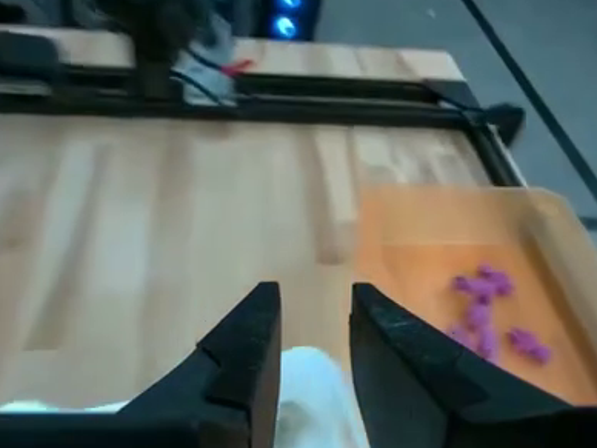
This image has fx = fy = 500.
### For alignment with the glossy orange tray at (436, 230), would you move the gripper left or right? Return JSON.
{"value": "right"}

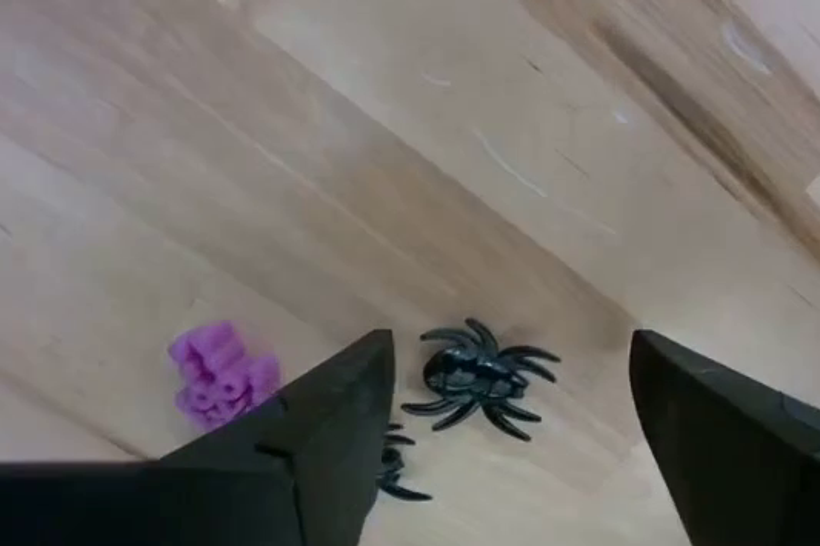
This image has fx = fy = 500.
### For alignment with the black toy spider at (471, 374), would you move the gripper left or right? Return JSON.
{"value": "left"}

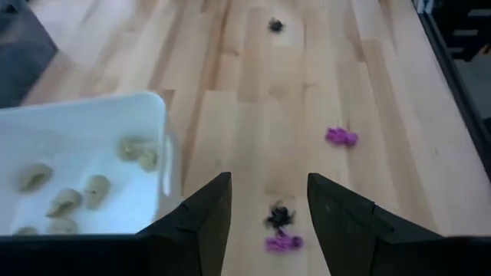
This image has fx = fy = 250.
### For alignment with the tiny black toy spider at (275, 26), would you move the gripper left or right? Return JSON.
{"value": "right"}

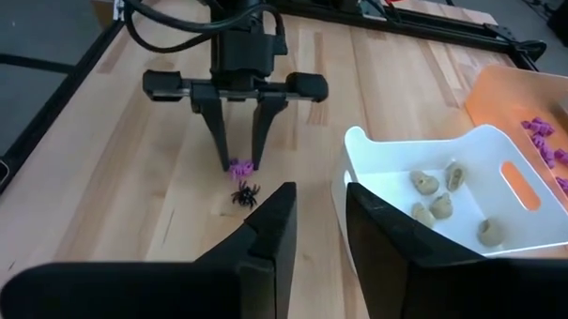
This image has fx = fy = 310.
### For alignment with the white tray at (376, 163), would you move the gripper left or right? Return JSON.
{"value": "right"}

